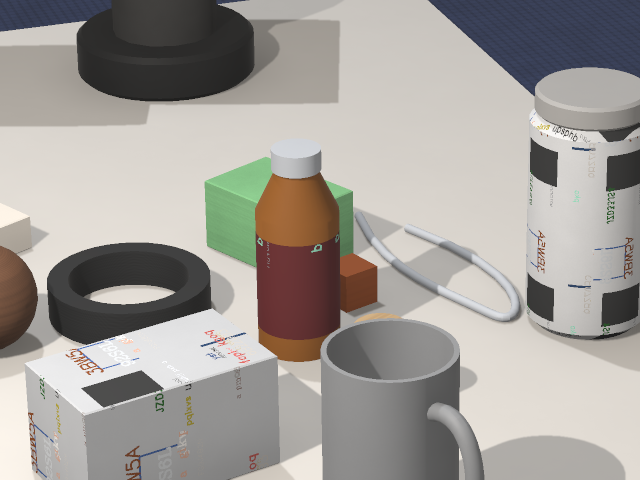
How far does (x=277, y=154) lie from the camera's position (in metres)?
1.517

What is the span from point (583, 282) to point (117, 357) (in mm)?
306

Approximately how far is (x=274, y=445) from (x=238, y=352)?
2.33 inches

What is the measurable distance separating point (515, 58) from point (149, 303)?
2.972 m

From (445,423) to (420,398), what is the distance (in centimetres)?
1.8

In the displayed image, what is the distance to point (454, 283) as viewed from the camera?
1652mm

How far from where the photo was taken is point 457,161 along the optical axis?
1.829 metres

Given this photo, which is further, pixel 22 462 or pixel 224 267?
pixel 224 267

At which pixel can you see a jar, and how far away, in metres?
(584, 204), 1.533 metres

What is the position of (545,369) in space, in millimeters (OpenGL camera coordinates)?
(135, -78, -1544)

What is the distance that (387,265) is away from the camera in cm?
167.7

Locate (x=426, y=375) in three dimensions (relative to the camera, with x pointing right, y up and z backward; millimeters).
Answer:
(54, -69, -1305)

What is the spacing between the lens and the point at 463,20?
183.88 inches

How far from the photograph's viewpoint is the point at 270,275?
1.539m

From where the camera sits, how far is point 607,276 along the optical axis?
1554 mm

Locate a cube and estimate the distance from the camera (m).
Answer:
(357, 282), 1.613 m

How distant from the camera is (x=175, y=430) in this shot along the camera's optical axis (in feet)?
4.586

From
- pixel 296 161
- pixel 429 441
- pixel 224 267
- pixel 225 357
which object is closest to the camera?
pixel 429 441

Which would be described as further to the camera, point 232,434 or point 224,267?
point 224,267
